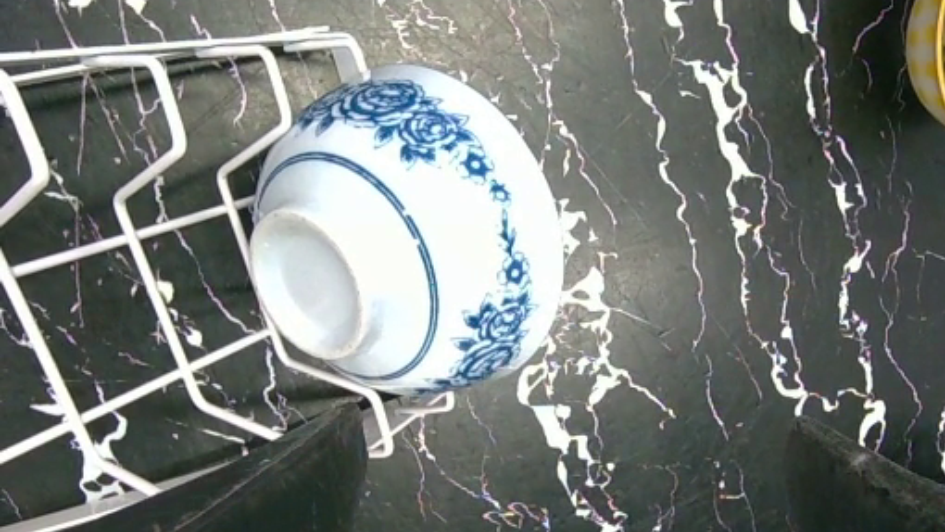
Laterally, the flowered bowl at pixel (410,249) lies away from the gripper tips by 4.7 centimeters left.
Only counting the approach direction, the flowered bowl at pixel (410,249) is forward of the fingertip plane by 7.0 centimeters.
